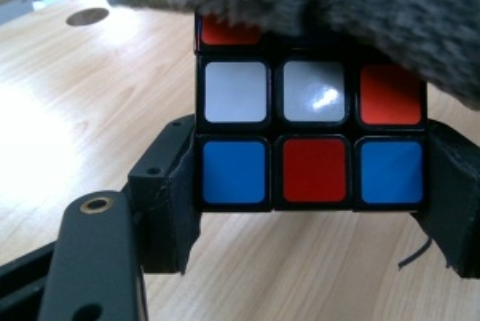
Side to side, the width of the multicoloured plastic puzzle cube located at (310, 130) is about 0.059 m.
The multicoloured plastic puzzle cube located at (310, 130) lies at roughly 0.089 m from the camera.
